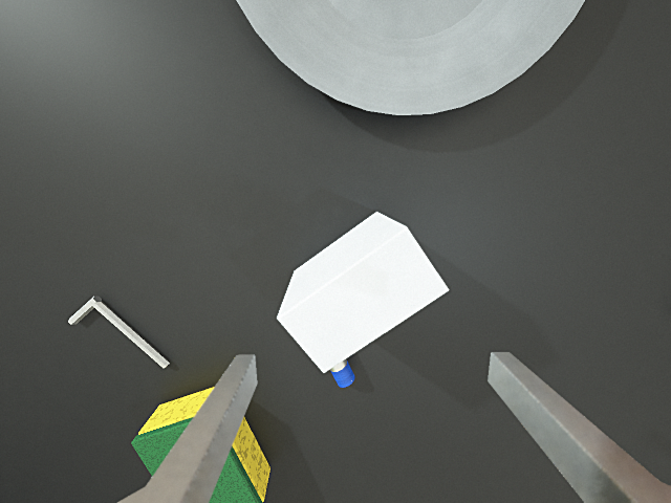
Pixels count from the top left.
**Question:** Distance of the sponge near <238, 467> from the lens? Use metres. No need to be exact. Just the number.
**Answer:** 0.20

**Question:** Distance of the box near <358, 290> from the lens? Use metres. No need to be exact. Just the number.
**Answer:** 0.13

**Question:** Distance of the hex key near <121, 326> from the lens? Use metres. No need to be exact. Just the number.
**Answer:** 0.20

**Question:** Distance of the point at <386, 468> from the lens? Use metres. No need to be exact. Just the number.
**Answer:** 0.25

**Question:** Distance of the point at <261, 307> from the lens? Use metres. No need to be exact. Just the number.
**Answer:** 0.21

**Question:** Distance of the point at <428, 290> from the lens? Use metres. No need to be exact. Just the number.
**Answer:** 0.13

